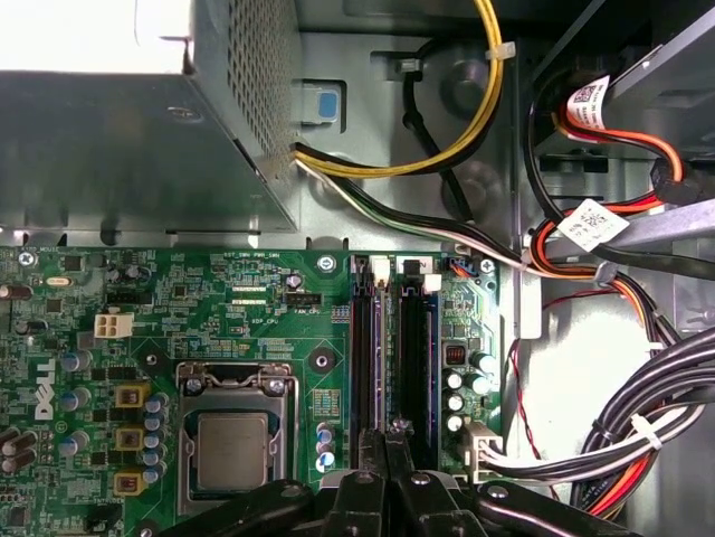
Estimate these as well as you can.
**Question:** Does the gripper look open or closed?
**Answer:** Closed, or nearly so

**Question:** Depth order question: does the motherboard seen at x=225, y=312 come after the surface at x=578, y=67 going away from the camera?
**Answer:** Yes

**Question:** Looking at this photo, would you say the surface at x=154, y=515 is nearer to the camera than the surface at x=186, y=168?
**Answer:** No

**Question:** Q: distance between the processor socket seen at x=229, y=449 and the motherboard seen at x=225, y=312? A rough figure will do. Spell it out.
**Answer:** Six centimetres

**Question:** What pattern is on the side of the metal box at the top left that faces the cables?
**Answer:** A grid of small holes

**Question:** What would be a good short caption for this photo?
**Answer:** A black robot gripper reaches over a green motherboard inside an open desktop computer case.

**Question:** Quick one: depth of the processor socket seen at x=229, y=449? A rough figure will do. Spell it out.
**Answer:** Nineteen centimetres

